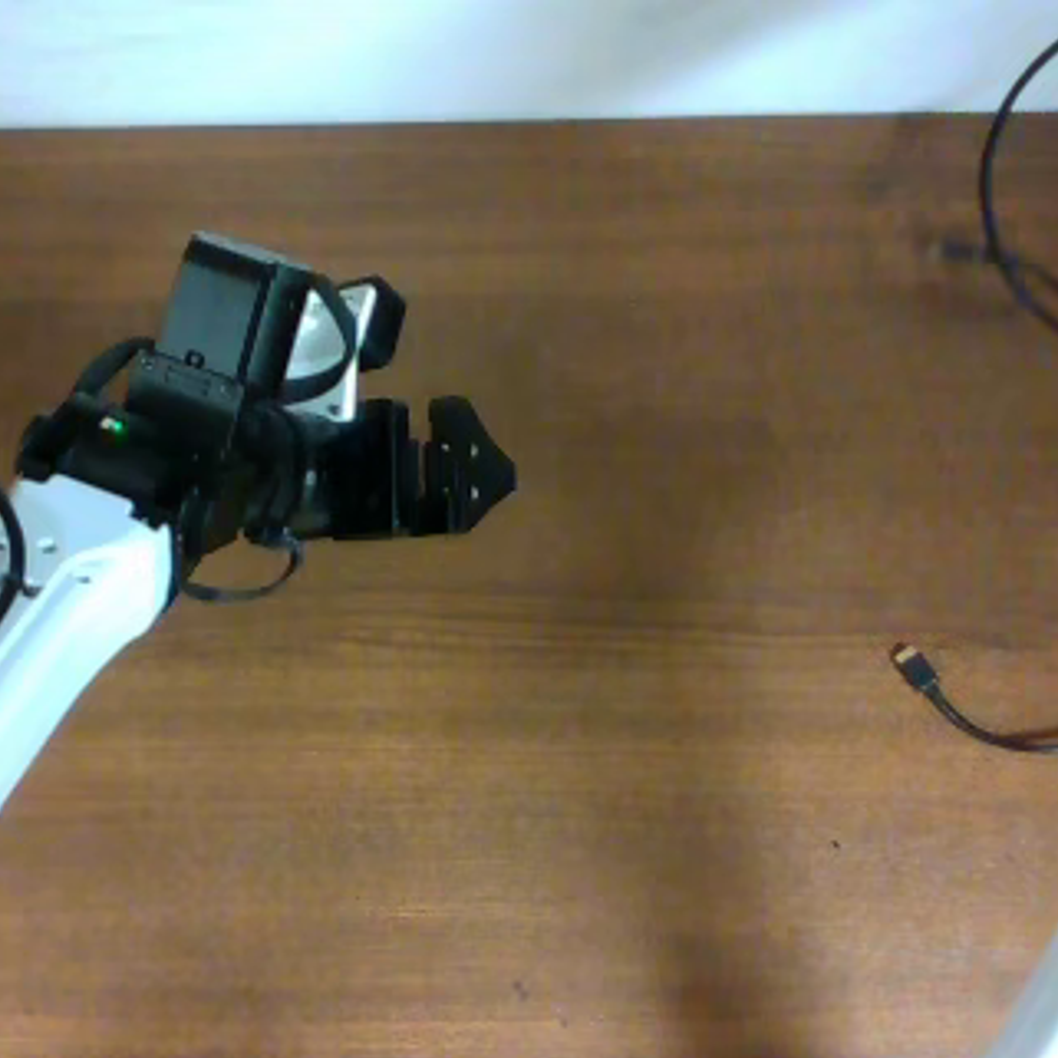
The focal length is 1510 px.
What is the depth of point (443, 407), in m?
0.725
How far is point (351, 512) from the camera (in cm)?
72.9
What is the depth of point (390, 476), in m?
0.712
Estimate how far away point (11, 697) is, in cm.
50.1
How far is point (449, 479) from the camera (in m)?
0.714
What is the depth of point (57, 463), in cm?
57.5
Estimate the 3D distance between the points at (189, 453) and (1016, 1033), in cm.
43.6
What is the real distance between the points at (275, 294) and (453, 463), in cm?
12.7
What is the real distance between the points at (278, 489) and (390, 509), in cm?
5.8
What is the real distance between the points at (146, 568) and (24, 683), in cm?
7.5
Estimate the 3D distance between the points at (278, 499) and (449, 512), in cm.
8.4
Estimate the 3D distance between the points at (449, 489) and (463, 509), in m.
0.011
